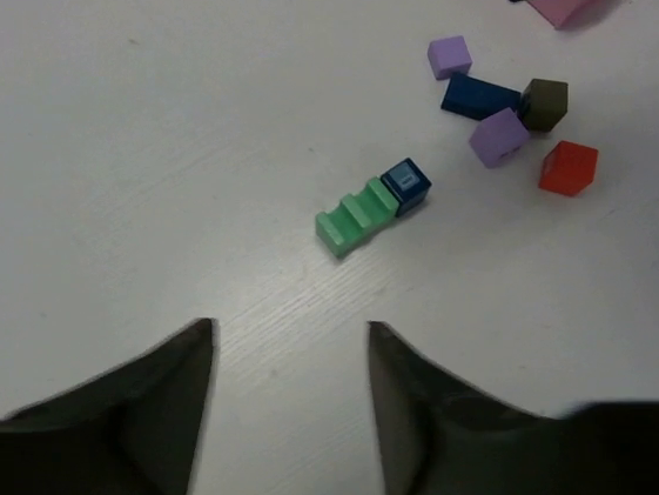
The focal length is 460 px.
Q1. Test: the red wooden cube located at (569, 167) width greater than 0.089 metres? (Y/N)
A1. N

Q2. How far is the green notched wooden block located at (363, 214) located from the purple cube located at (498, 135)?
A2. 0.126 metres

